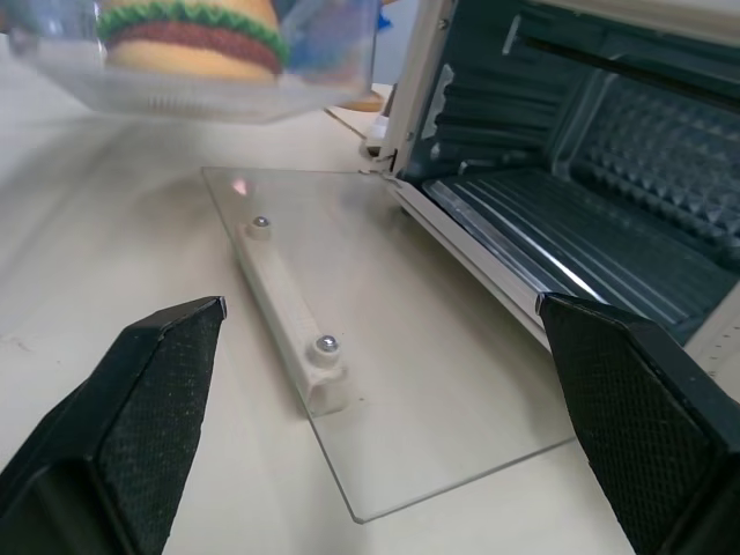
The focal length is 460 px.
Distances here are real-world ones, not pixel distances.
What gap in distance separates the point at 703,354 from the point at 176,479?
209 millimetres

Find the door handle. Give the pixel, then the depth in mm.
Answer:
[289, 331], 215 mm

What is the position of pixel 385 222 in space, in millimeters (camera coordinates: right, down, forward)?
(18, -43, 370)

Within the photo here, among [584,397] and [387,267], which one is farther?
[387,267]

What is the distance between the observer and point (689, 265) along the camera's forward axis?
0.35 m

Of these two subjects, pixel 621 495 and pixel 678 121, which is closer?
pixel 621 495

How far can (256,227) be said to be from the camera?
265mm

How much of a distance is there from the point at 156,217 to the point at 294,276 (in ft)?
0.36

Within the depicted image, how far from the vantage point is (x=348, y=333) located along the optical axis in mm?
249

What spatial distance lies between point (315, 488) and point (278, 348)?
0.08 m

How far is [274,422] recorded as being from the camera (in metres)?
0.19

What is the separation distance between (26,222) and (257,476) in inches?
9.11

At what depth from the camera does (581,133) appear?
1.465 feet

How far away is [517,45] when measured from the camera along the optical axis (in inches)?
13.98

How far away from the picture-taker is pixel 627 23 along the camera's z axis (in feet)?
0.73

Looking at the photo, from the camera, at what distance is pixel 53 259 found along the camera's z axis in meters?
0.26

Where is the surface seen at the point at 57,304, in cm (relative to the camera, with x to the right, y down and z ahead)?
(-15.5, 1.5, 23.0)

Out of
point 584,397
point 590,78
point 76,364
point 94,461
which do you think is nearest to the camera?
point 94,461
